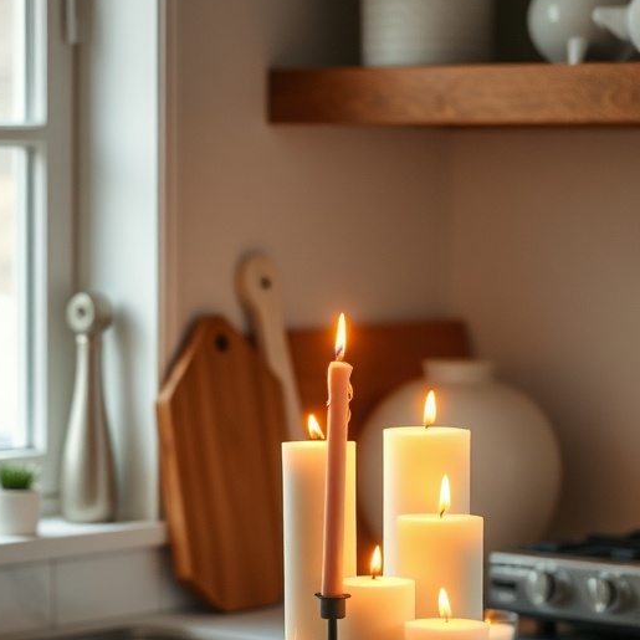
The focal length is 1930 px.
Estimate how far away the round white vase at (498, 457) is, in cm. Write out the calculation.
Edges: (357, 456), (561, 456)
True size ≈ 28.9 cm
Size in pixels = 561 - 357 = 204 px
Distance = focal length · true size / size in pixels = 1930 · 28.9 / 204 = 273.4 cm
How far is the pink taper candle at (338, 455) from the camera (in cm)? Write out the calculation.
Edges: (342, 312), (333, 597)
True size ≈ 23.5 cm
Size in pixels = √((342 - 333)² + (597 - 312)²) = 285 px
Distance = focal length · true size / size in pixels = 1930 · 23.5 / 285 = 159.1 cm
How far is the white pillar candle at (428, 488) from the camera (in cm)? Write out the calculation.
Edges: (431, 391), (386, 575)
True size ≈ 16.8 cm
Size in pixels = √((431 - 386)² + (575 - 391)²) = 189 px
Distance = focal length · true size / size in pixels = 1930 · 16.8 / 189 = 171.6 cm
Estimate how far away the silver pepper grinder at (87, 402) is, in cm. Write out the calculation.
Edges: (89, 293), (87, 524)
True size ≈ 30.2 cm
Size in pixels = √((89 - 87)² + (524 - 293)²) = 231 px
Distance = focal length · true size / size in pixels = 1930 · 30.2 / 231 = 252.3 cm
